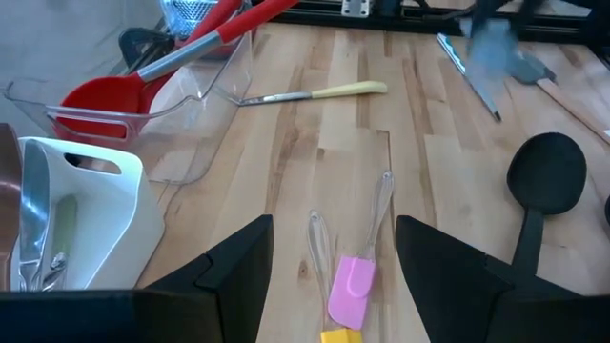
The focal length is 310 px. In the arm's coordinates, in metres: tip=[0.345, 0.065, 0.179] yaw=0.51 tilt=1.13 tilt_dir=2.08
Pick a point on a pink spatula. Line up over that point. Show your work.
Pink spatula: pixel (348, 300)
Where the gripper would land: below the image
Gap right in the image ≈ 0.022 m
Gap up in the image ≈ 0.042 m
Image right, in the arm's axes = (cos(yaw), sin(yaw)) = (cos(0.51), sin(0.51)) = (0.873, 0.488)
Image up, in the arm's axes = (-sin(yaw), cos(yaw)) = (-0.488, 0.873)
Move = gap right · image right + gap up · image up = 0.022 · (0.873, 0.488) + 0.042 · (-0.488, 0.873) = (-0.001, 0.047) m
Goal = tip + move = (0.345, 0.065) + (-0.001, 0.047) = (0.344, 0.112) m
Distance to move = √((-0.001)² + 0.047²) = 0.047 m
Lined up already (within 0.02 m)? 0.047 ≥ 0.02, so no
